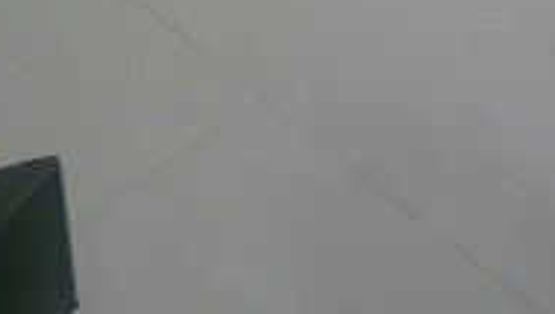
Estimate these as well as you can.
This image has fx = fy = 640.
[request] Tell me the distance from the camera to pixel (409, 27). In mm, please. Digits only.
[reply] 219
[request] Pixel (377, 209) and pixel (409, 27): distance (mm)? Digits only.
[reply] 78
[request] How long would a straight line from pixel (474, 230) to pixel (77, 236) be (mm)? Digits only.
[reply] 104
